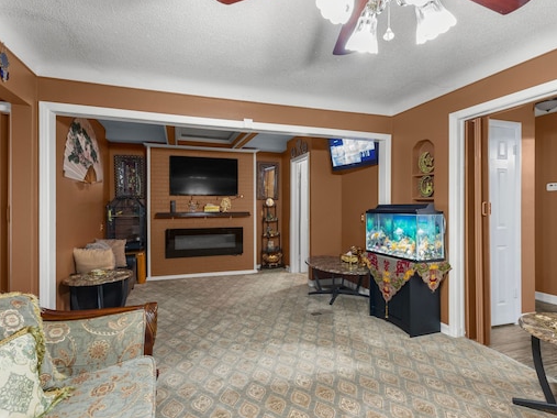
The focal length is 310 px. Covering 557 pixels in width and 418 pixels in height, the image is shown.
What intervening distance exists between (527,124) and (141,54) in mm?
4044

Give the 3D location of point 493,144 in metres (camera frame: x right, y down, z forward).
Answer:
(2.36, -0.70, 3.43)

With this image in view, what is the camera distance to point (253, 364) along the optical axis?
255 cm

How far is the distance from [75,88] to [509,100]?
3692 millimetres

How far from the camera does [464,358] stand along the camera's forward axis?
2628mm

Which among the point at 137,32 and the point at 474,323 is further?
the point at 474,323

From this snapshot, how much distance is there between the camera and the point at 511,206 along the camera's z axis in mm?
3502

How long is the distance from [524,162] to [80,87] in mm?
4627

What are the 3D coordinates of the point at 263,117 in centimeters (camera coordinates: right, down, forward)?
(-17, -99, 339)

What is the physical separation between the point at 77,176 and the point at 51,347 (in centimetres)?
258

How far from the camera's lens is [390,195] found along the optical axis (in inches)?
153

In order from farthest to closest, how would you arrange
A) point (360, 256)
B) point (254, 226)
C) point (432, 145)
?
point (254, 226) > point (360, 256) > point (432, 145)

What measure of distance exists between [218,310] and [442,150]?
311cm

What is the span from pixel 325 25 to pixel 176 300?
377 cm

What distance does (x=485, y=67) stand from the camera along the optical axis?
2679 millimetres

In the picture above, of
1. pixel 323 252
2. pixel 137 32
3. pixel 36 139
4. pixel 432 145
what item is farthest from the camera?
pixel 323 252

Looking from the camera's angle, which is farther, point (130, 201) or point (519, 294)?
point (130, 201)

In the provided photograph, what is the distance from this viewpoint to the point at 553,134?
4256mm

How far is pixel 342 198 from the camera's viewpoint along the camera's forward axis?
17.2 ft

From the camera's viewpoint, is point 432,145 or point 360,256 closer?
point 432,145

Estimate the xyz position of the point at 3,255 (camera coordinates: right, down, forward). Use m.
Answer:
(-2.27, 0.39, 2.62)

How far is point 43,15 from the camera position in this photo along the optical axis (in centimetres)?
202

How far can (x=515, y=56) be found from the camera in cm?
244
